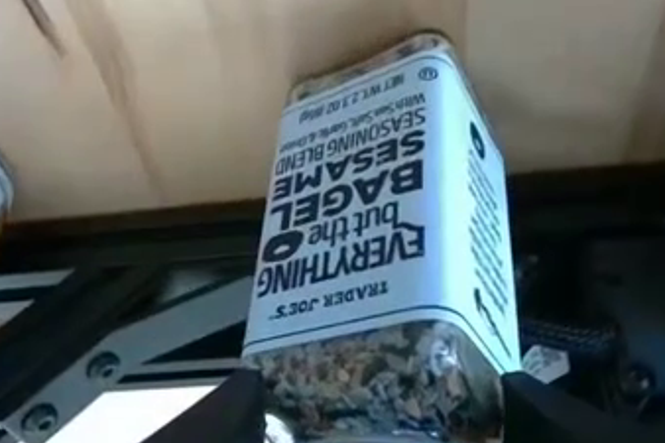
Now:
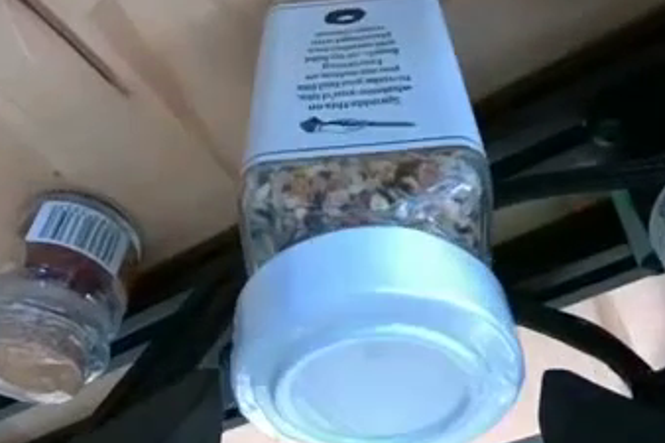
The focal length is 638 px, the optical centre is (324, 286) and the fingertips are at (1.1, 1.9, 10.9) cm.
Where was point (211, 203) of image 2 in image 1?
[115, 188]
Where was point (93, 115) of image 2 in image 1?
[9, 58]
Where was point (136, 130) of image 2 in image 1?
[56, 93]
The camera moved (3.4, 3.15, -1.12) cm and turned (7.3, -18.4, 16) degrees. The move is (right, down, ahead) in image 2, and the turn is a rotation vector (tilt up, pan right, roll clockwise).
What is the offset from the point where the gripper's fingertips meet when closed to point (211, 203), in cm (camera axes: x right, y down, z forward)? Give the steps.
Match in image 1: (115, 188)
Lens distortion: small
With the camera's turn undone = (115, 188) rotated by (-7.3, 18.4, -16) degrees = (319, 303)
Disparity in x = 319 − 211 = 108 px
Pixels from centre = 319 − 324 = -5 px
Depth = (focal length × move right − pixels from centre × move ahead) ÷ disparity = (638 × 3.4 − (-5) × (-1.12)) ÷ 108 = (2169.2 − 5.6) ÷ 108 = 2163.6 ÷ 108 = 20.0 cm
Right of the camera = (x − centre x) × depth ÷ focal length = (211 − 324) × 20.0 ÷ 638 = -3.5 cm
Down from the camera = (y − centre y) × depth ÷ focal length = (203 − 286) × 20.0 ÷ 638 = -2.6 cm
From the fingertips = (right, down, depth) − fingertips = (-3.5, -2.6, 20.0) − (1.1, 1.9, 10.9) = (-4.6, -4.5, 9.1) cm
Would the fingertips close on that exact spot? no
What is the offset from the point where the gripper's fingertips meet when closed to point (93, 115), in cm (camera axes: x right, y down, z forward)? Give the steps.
Match in image 1: (9, 58)
Lens distortion: small
With the camera's turn undone = (9, 58) rotated by (-7.3, 18.4, -16) degrees = (207, 220)
Disparity in x = 207 − 93 = 114 px
Pixels from centre = 207 − 324 = -117 px
Depth = (focal length × move right − pixels from centre × move ahead) ÷ disparity = (638 × 3.4 − (-117) × (-1.12)) ÷ 114 = (2169.2 − 131.04) ÷ 114 = 2038.16 ÷ 114 = 17.9 cm
Right of the camera = (x − centre x) × depth ÷ focal length = (93 − 324) × 17.9 ÷ 638 = -6.5 cm
Down from the camera = (y − centre y) × depth ÷ focal length = (115 − 286) × 17.9 ÷ 638 = -4.8 cm
From the fingertips = (right, down, depth) − fingertips = (-6.5, -4.8, 17.9) − (1.1, 1.9, 10.9) = (-7.6, -6.7, 7.0) cm
Would the fingertips close on that exact spot? no
